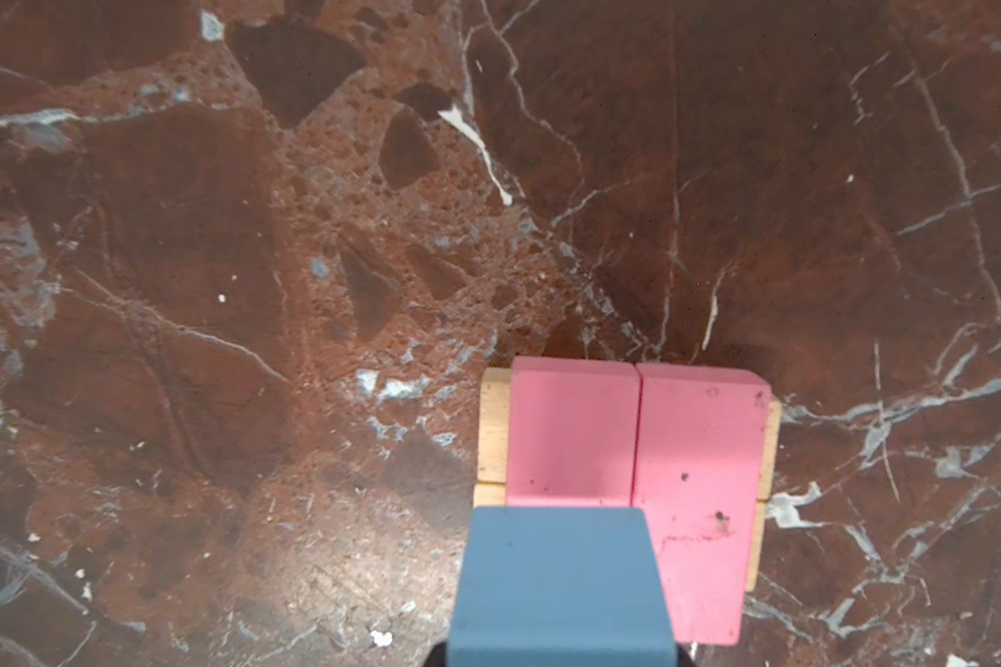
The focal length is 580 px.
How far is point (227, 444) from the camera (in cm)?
15.9
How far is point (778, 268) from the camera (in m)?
0.151
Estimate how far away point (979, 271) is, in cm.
15.2
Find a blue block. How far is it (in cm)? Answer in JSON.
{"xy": [564, 633], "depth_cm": 7.7}
